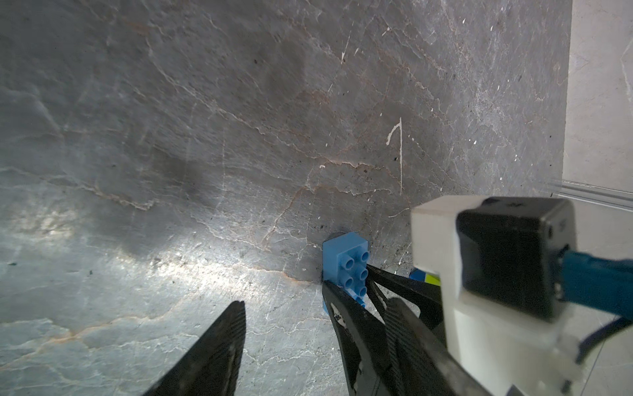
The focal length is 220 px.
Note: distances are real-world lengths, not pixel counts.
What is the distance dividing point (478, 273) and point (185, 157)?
0.136 metres

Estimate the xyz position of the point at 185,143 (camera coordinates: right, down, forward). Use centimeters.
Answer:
(-6.5, -2.1, 11.0)

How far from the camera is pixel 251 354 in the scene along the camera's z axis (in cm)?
16.6

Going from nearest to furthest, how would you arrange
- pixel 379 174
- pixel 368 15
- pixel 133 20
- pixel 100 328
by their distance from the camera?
pixel 133 20
pixel 100 328
pixel 368 15
pixel 379 174

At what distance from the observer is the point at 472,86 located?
0.798 ft

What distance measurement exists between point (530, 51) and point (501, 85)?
87mm

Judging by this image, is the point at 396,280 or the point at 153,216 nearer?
the point at 153,216

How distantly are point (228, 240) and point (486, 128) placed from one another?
332mm

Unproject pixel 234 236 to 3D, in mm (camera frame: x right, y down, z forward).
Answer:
(-50, 27, 135)

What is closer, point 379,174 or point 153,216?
point 153,216

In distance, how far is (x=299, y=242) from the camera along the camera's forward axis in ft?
0.539

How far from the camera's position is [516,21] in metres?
0.262

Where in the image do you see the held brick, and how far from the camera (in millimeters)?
(349, 267), 174 millimeters

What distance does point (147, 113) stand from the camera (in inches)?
3.90

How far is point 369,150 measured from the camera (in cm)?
18.0

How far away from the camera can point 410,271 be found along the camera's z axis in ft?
0.887

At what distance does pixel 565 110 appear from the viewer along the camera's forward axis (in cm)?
48.0

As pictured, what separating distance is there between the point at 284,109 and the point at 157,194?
8.0 cm
